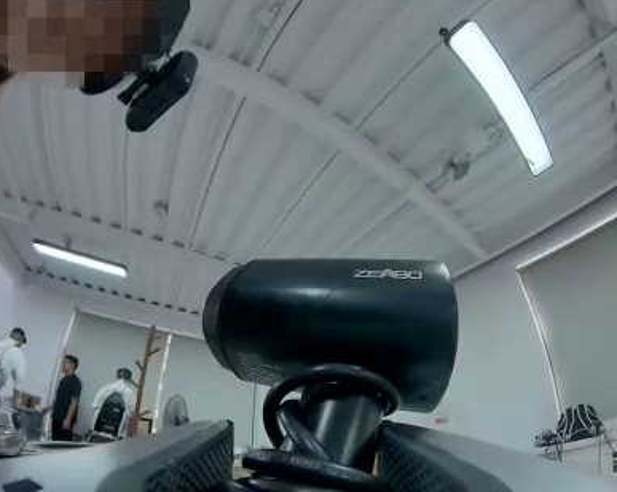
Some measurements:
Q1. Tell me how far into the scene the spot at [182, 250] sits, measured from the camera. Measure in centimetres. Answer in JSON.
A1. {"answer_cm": 296.4}

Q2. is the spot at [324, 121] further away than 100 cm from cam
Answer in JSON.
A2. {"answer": true}

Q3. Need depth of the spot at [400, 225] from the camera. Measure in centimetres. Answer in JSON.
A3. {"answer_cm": 273.7}

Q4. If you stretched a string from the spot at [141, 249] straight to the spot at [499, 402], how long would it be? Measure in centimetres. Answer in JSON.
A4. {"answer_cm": 472.8}

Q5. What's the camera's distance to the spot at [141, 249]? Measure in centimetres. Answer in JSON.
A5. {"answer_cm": 270.4}

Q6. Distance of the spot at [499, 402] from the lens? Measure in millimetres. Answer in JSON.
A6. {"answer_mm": 1968}

